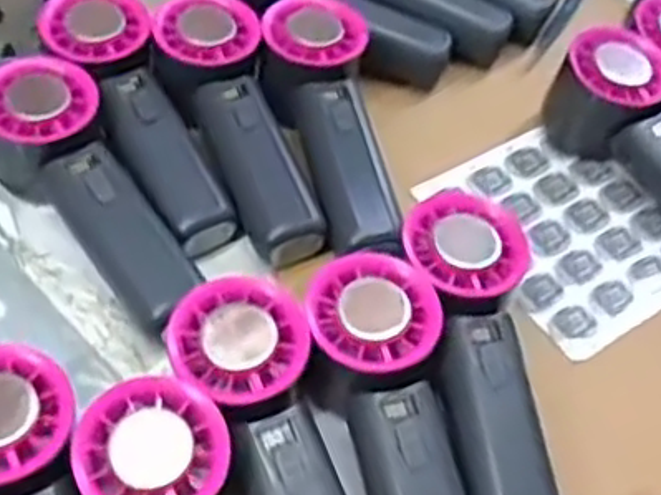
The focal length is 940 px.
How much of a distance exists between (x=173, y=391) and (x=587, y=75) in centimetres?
28.8

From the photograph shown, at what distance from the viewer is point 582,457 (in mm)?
431

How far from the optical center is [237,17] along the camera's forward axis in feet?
1.669

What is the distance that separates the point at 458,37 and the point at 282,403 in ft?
0.893

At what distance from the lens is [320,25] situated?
1.674 feet

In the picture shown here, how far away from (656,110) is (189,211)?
25.9cm

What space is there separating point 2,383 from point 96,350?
7.2 cm

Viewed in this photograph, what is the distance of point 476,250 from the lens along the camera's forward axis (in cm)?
42.5

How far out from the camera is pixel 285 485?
36.2 cm

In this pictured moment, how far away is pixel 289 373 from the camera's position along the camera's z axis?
37.7 centimetres

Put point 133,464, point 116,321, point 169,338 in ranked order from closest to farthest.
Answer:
point 133,464
point 169,338
point 116,321

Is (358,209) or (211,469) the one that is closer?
(211,469)

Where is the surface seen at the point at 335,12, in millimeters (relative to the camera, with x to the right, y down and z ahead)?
(3, -131, 523)

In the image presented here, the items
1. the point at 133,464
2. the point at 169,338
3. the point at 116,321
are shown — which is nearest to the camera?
the point at 133,464

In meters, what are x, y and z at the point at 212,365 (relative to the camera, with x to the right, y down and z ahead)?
(-0.047, 0.047, 0.380)

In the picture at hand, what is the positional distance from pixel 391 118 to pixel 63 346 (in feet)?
0.792

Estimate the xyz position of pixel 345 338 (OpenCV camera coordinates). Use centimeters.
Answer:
(0.6, 3.8, 39.7)

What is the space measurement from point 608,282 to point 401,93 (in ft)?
0.547

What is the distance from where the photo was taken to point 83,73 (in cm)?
46.7

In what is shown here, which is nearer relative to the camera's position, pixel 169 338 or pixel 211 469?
pixel 211 469

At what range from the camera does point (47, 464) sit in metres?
0.350

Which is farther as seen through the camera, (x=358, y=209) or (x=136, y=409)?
(x=358, y=209)

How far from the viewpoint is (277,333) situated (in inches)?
15.22
